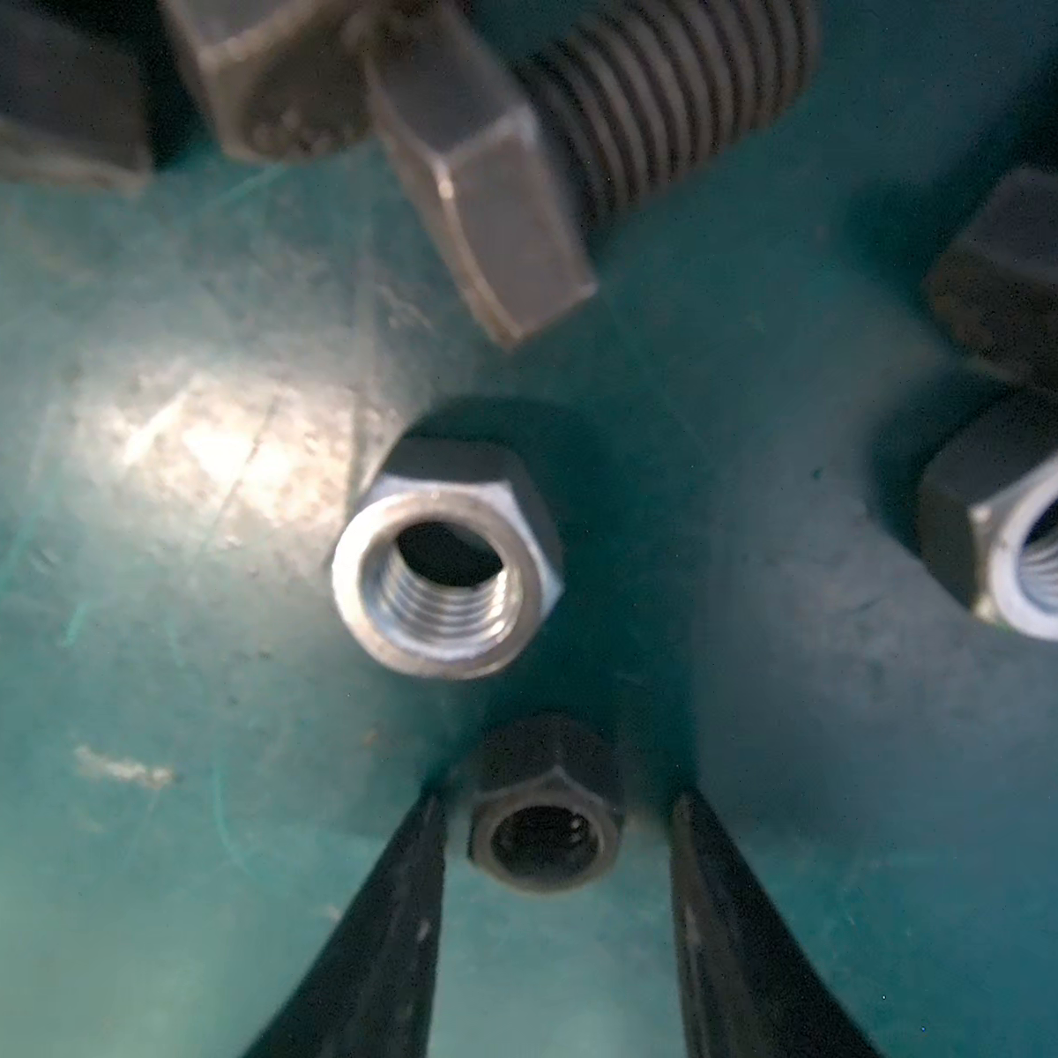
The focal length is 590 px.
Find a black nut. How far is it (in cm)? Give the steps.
Position in the image: (543, 787)
Endpoints: (470, 802), (621, 805)
Size in pixels = √((621 − 470)² + (805 − 802)²) = 151 px
Real size ≈ 1.9 cm
Depth = focal length × real size / size in pixels = 590 × 1.9 / 151 = 7.4 cm
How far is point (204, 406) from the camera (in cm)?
6.8
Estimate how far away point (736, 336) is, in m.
0.065
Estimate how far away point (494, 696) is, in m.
0.083
